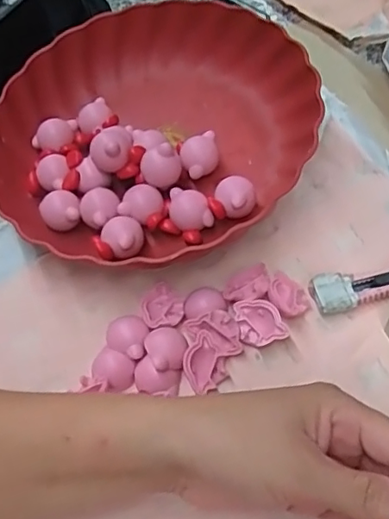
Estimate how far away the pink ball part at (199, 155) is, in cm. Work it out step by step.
Opposite edges: (192, 136), (207, 175)
Real span ≈ 3.1 cm
Apparent span = √((207 - 192)² + (175 - 136)²) = 42 px
Focal length ≈ 560 px
Depth = focal length × real span / apparent span = 560 × 3.1 / 42 = 41.3 cm
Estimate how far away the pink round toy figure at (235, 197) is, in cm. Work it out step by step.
Opposite edges: (235, 175), (235, 219)
Real span ≈ 3.1 cm
Apparent span = 219 - 175 = 44 px
Depth = focal length × real span / apparent span = 560 × 3.1 / 44 = 39.5 cm
